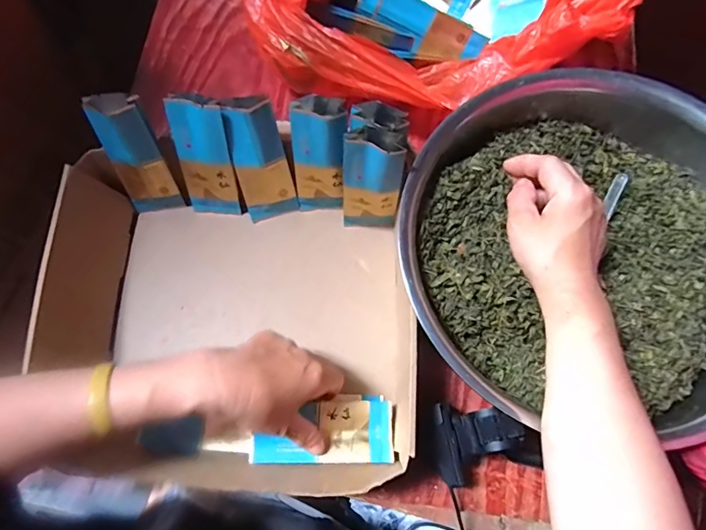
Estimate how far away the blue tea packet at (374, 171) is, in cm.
43.0
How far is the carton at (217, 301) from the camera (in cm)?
42.5
